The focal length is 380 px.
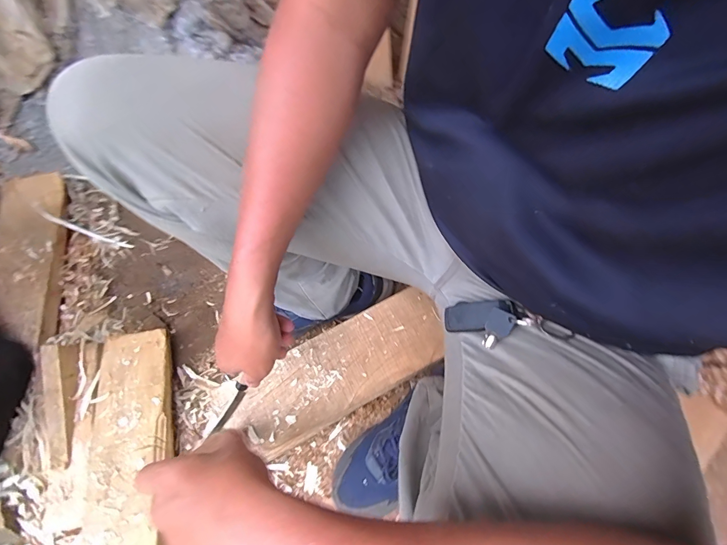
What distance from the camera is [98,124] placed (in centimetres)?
31.8

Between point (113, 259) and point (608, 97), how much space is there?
0.84 metres

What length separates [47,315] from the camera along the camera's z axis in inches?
27.18

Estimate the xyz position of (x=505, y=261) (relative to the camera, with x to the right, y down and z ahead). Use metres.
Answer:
(0.112, -0.009, 0.302)

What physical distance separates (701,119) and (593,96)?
0.154ft

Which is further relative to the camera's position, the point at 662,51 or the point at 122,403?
the point at 122,403

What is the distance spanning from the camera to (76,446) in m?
0.59

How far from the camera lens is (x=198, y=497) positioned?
0.771 ft

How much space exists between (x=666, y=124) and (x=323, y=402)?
19.25 inches

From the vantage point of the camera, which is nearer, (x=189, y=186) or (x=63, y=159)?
(x=189, y=186)

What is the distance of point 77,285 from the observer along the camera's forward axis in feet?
2.35

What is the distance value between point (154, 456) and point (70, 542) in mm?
202

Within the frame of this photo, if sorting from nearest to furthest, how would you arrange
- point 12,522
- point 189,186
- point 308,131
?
1. point 308,131
2. point 189,186
3. point 12,522

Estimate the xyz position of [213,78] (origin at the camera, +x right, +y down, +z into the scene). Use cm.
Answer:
(-14.1, -18.2, 35.7)

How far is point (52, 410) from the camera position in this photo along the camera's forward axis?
0.58 meters

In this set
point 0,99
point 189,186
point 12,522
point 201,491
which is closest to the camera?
point 201,491

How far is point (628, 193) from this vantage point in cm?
19.0

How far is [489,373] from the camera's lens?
0.34 m

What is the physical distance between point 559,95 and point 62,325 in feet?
2.83

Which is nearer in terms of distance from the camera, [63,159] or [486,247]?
[486,247]

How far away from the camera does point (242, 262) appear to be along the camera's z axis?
1.099 ft

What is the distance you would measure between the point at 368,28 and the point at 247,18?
703 mm

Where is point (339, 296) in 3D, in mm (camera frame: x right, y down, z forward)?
(-38, 38, 599)
